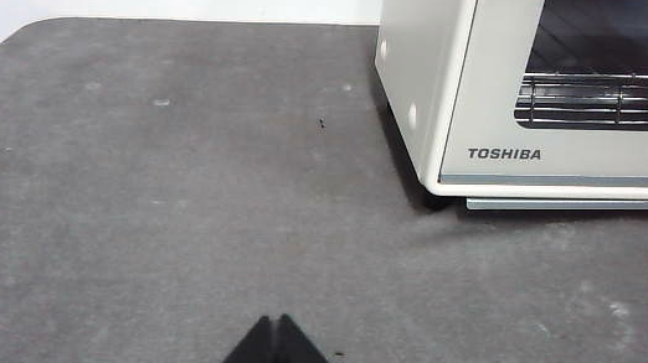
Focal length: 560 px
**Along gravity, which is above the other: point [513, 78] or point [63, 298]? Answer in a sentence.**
The one that's higher is point [513, 78].

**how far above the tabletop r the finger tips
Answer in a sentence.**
The fingertips are 11.9 centimetres off the tabletop.

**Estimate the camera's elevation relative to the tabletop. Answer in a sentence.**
The lens's height over the tabletop is 21.1 centimetres.

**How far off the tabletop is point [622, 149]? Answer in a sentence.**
Point [622, 149] is 5.7 centimetres above the tabletop.

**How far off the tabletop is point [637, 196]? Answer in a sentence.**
Relative to the tabletop, the height of point [637, 196] is 2.8 centimetres.

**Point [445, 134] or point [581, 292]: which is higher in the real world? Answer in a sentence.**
Of point [445, 134] and point [581, 292], point [445, 134] is higher.

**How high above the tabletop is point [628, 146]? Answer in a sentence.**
Relative to the tabletop, the height of point [628, 146] is 5.9 centimetres.

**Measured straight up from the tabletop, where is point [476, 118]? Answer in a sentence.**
Relative to the tabletop, the height of point [476, 118] is 7.6 centimetres.

